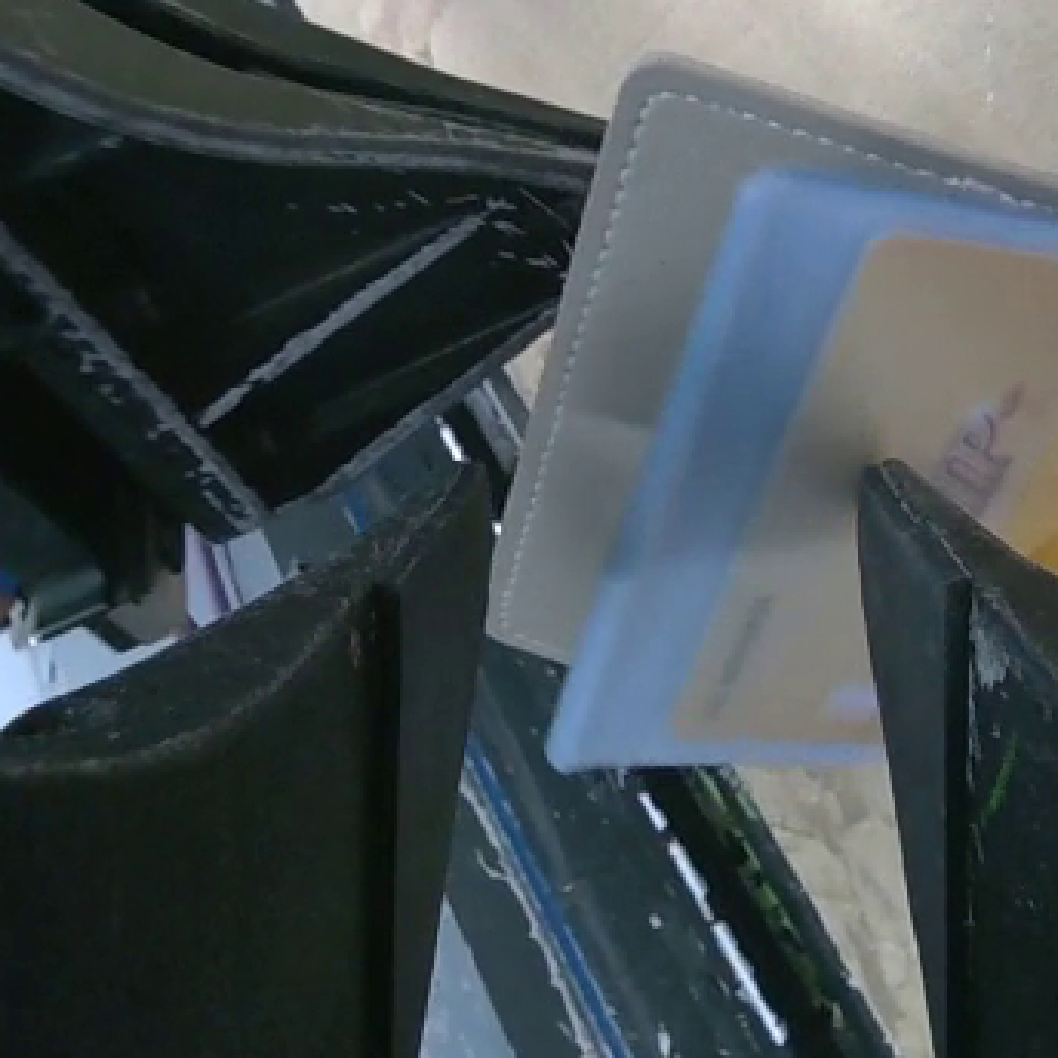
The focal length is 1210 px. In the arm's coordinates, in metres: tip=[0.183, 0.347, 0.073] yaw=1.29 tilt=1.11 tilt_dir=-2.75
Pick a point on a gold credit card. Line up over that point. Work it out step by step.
Gold credit card: pixel (970, 432)
Where the gripper would land: (691, 479)
Gap right in the image: about 0.019 m
Gap up in the image: about 0.006 m
Image right, in the arm's axes = (cos(yaw), sin(yaw)) = (cos(1.29), sin(1.29)) = (0.277, 0.961)
Image up, in the arm's axes = (-sin(yaw), cos(yaw)) = (-0.961, 0.277)
Move = gap right * image right + gap up * image up = 0.019 * (0.277, 0.961) + 0.006 * (-0.961, 0.277) = (-0.001, 0.020) m
New position = tip + move = (0.183, 0.347) + (-0.001, 0.020) = (0.182, 0.367) m
Length of the move = sqrt((-0.001)^2 + 0.020^2) = 0.02002 m
Lined up before the move (within 0.02 m)? 0.02002 >= 0.02, so no
